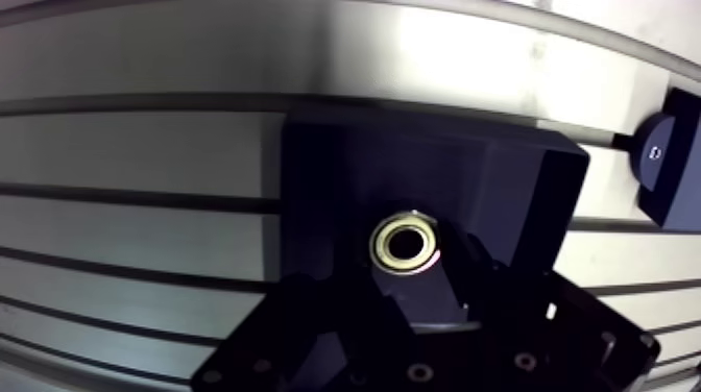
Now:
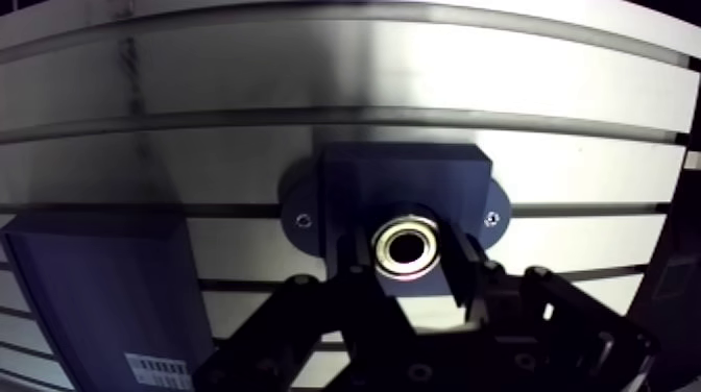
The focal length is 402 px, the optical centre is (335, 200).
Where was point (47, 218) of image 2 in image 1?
[369, 115]
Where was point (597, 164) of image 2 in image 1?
out of view
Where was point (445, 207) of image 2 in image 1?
moved
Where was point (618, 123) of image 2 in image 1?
out of view
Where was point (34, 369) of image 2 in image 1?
[164, 360]
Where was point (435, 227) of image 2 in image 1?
moved
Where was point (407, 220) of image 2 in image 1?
moved
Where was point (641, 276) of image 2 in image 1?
out of view
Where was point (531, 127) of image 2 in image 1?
out of view
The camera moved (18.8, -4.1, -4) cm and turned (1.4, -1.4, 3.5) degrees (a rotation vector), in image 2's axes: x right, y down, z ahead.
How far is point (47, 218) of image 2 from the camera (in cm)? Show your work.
In image 1: (369, 115)
Lens distortion: too large to triangulate
Depth ≈ 19.4 cm
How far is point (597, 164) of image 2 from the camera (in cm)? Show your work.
In image 1: out of view, so can't triangulate
Depth ≈ 19.3 cm
